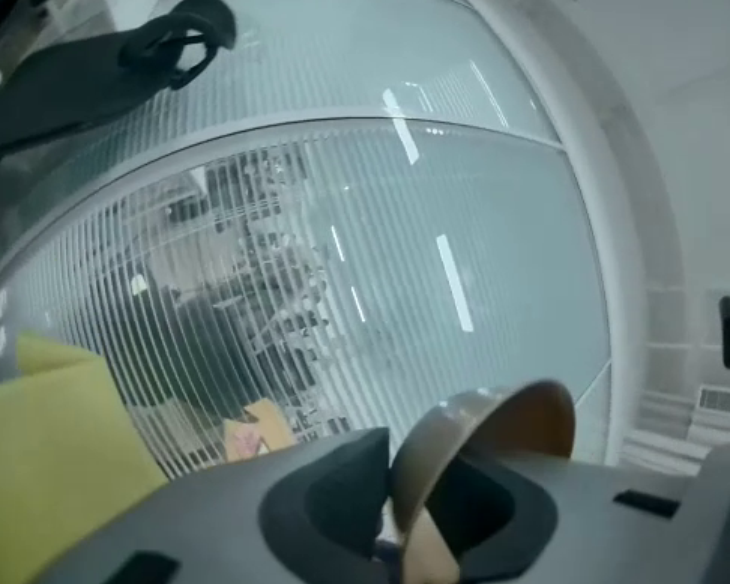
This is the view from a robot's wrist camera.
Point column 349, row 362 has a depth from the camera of 42 centimetres.
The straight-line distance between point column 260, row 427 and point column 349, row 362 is 21 centimetres.
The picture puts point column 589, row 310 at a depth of 66 centimetres.
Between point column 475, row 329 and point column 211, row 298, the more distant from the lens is point column 475, row 329.
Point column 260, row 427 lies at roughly 37 centimetres from the camera.
